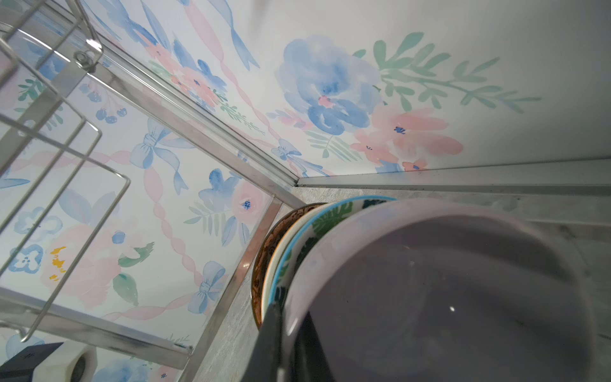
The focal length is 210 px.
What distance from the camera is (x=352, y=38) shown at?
7.50 inches

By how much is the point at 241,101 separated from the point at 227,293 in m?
0.35

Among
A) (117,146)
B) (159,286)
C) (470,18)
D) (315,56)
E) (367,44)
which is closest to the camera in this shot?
(470,18)

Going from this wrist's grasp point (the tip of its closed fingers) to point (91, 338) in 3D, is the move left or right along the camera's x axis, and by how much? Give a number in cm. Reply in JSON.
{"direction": "left", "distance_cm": 14.5}

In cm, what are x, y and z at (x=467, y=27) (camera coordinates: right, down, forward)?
(11.8, -10.1, 14.1)

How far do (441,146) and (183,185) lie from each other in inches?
23.09

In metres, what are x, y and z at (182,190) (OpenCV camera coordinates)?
(-0.294, -0.001, 0.595)

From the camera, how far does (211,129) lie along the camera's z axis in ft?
1.97

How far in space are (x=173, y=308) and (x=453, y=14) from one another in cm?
74.6

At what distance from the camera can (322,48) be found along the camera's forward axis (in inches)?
8.54

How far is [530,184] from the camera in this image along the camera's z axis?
7.00 inches

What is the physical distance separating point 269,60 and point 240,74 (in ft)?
0.28

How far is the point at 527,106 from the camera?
160 millimetres

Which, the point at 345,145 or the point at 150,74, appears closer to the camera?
the point at 345,145

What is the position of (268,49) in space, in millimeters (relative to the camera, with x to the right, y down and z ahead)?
(-25, -161, 260)

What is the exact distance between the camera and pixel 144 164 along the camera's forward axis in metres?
0.56

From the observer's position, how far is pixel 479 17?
0.437 ft

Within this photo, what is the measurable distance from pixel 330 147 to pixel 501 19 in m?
0.26

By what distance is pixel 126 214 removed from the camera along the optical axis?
1.790 ft

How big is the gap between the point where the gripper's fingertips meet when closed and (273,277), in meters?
0.03

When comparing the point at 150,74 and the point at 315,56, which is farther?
the point at 150,74

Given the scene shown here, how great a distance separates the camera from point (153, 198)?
0.57 metres

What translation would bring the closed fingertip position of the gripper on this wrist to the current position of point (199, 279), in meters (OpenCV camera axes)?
(-0.256, 0.190, 0.521)

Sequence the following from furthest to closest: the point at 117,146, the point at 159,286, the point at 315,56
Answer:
the point at 159,286
the point at 117,146
the point at 315,56

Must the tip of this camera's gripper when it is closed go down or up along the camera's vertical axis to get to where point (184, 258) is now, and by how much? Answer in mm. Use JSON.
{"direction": "down", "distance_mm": 128}

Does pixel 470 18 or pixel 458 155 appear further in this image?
pixel 458 155

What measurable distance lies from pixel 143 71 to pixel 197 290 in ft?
1.84
